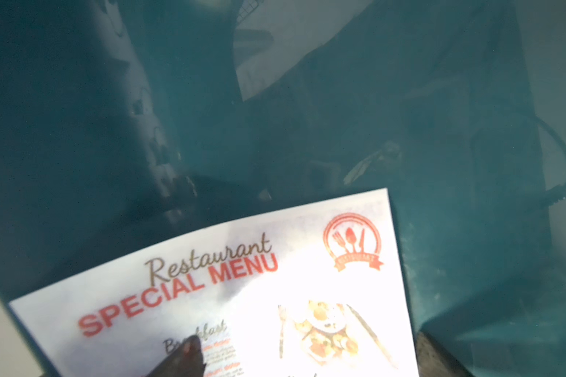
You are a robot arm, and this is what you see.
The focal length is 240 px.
Quick one: depth of the red SPECIAL MENU sheet at (282,285)? Answer in inches. A rough figure will do. Don't use digits.
Four inches
Does the hand's line of travel pass the red SPECIAL MENU sheet at (282,285) at a distance of 2 inches or less? Answer yes or no.
Yes
